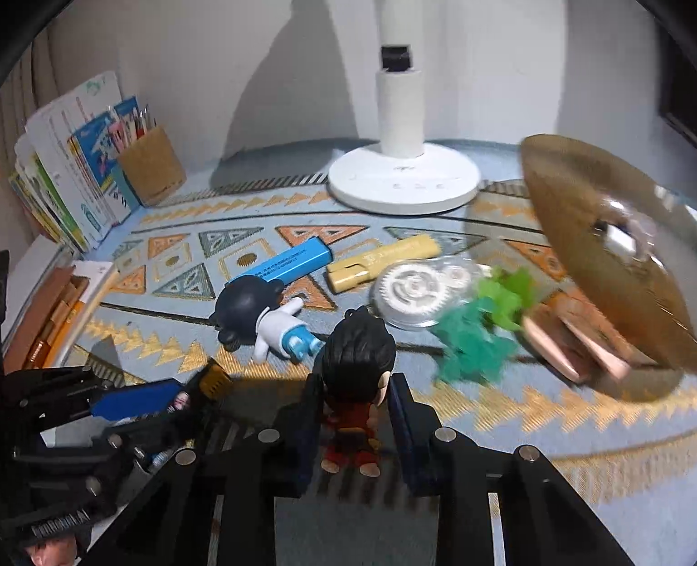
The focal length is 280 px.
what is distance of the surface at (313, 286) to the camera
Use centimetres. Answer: 19.5 cm
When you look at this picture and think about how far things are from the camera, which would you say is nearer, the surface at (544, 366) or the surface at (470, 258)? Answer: the surface at (544, 366)
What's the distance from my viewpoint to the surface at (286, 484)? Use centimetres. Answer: 5.9 cm
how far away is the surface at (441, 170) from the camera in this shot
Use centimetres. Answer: 25.7 cm
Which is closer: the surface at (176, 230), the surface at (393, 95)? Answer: the surface at (393, 95)
